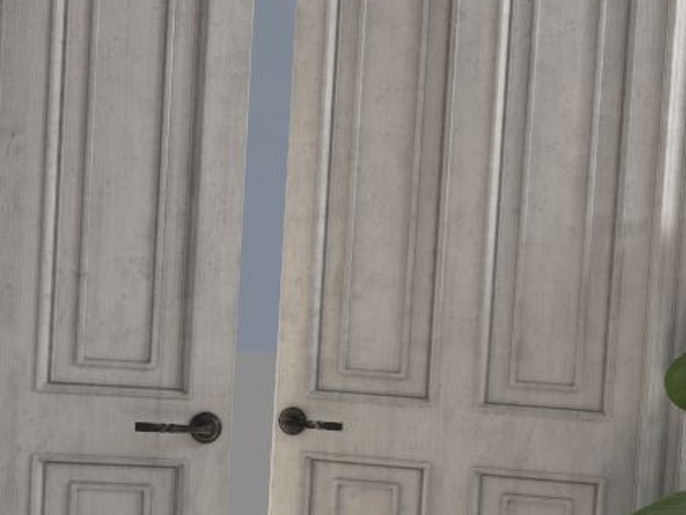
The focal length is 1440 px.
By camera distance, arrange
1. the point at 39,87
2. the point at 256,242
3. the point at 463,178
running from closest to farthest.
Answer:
1. the point at 39,87
2. the point at 463,178
3. the point at 256,242

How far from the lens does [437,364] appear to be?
3.97m

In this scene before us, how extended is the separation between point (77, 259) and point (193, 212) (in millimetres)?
308

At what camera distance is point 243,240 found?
45.1 m

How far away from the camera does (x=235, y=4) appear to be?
3.75 meters

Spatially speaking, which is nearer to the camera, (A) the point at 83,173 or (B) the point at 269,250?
(A) the point at 83,173

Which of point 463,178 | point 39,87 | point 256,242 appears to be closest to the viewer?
point 39,87

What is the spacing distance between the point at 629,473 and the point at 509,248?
69 centimetres

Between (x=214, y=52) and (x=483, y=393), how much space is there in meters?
1.14

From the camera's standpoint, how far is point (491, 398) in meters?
3.94

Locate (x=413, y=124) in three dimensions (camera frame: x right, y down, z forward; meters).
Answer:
(0.20, -0.36, 4.05)

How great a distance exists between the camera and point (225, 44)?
374 centimetres

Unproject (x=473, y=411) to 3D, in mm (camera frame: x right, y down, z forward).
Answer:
(355, 420, 3931)

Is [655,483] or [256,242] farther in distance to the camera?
[256,242]

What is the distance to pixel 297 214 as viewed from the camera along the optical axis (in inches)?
162

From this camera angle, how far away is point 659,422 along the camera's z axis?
12.4 ft

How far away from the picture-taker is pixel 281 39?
144 ft

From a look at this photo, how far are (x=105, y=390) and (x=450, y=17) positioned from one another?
137cm

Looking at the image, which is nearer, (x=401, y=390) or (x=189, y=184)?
(x=189, y=184)

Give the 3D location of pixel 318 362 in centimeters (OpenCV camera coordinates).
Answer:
(-7, 30, 410)

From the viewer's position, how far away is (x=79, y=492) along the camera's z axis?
12.1 ft

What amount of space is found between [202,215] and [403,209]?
61 centimetres

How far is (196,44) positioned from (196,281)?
23.2 inches
